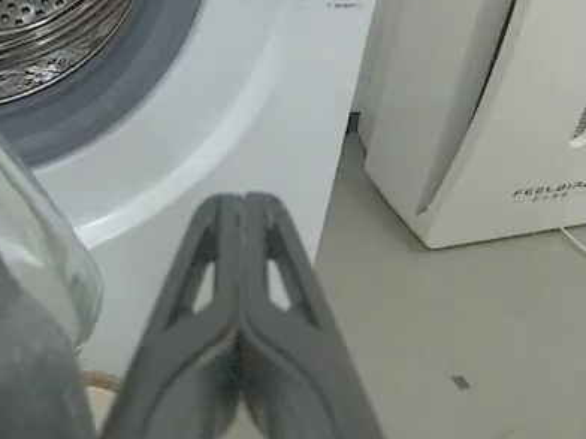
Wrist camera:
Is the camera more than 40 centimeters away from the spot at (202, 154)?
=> Yes.
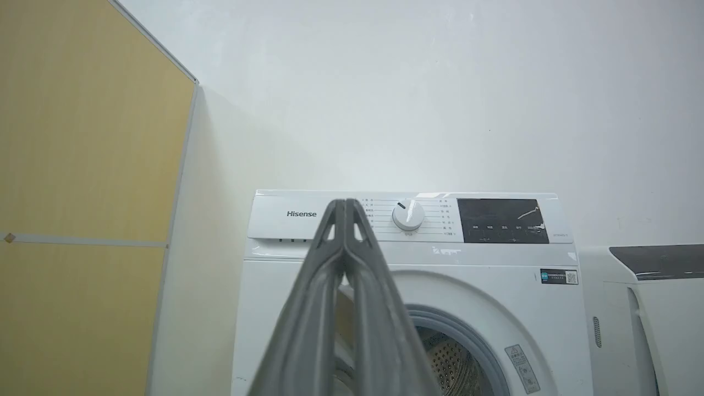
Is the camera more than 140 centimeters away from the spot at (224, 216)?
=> No.
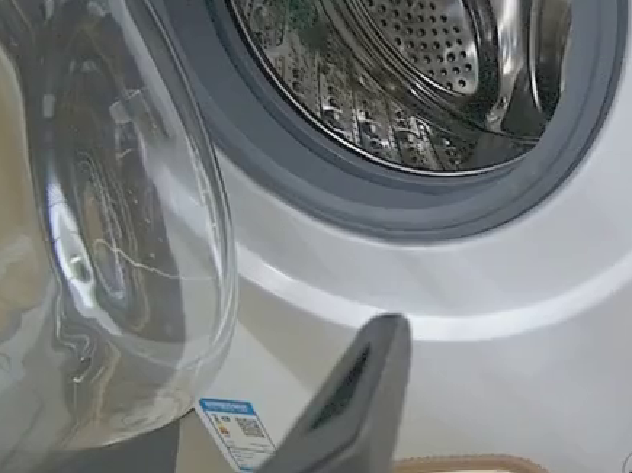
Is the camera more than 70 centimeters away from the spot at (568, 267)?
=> No.
